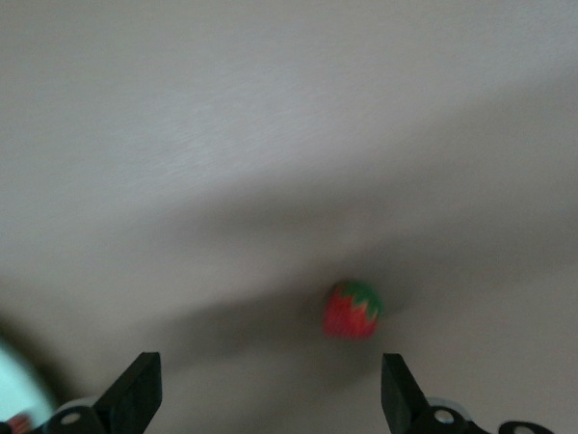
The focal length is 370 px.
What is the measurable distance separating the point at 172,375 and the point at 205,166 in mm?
125

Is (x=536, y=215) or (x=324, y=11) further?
(x=536, y=215)

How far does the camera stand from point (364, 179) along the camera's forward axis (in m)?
0.22

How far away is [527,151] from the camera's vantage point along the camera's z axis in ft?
0.73

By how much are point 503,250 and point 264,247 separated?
148mm

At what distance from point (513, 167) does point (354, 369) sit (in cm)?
15.8

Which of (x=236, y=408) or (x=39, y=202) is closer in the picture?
(x=39, y=202)

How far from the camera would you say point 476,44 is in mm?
213

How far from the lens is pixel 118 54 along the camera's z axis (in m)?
0.20

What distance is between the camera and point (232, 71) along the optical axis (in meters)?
0.20

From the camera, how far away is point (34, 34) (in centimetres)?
19.6

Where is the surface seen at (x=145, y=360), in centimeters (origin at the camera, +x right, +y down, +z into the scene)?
(-5.4, 5.4, 14.0)

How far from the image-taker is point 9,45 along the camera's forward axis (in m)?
0.20

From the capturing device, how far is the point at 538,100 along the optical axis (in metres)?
0.22

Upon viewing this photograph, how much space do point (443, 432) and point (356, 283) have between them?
0.422 ft

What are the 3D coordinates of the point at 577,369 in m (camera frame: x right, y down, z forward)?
(0.192, 0.102, 0.242)

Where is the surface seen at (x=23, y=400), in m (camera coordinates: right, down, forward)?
(-0.146, 0.101, 0.206)

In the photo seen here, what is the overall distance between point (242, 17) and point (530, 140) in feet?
0.60

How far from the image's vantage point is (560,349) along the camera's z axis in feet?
0.79

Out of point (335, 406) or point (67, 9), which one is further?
point (335, 406)

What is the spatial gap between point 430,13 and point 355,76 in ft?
0.18
